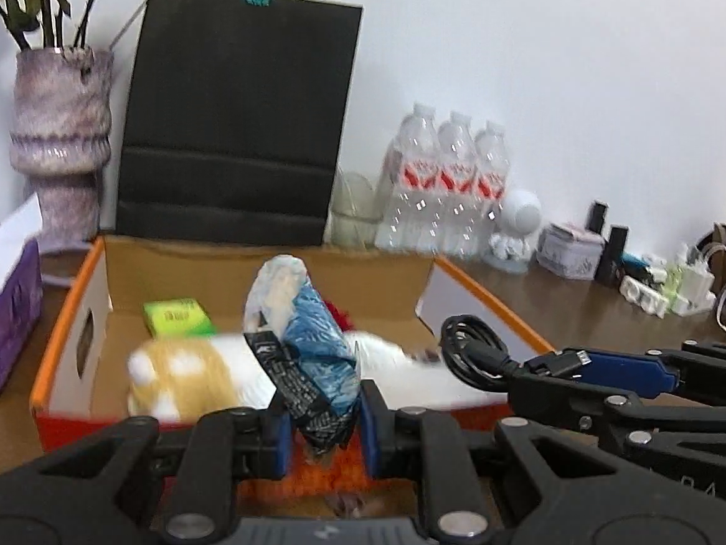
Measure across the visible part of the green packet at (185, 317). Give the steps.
Real size: about 5.2 cm
Opposite edges: (146, 319), (208, 316)
Size in pixels = sqrt((208 - 146)^2 + (319 - 316)^2) = 62 px
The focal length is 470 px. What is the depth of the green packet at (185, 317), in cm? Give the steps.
Depth = focal length * real size / size in pixels = 470 * 5.2 / 62 = 39.4 cm
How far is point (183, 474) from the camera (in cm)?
7.2
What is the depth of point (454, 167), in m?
0.650
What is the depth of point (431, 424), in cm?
9.5
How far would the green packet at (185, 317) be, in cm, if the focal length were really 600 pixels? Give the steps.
Depth = focal length * real size / size in pixels = 600 * 5.2 / 62 = 50.3 cm
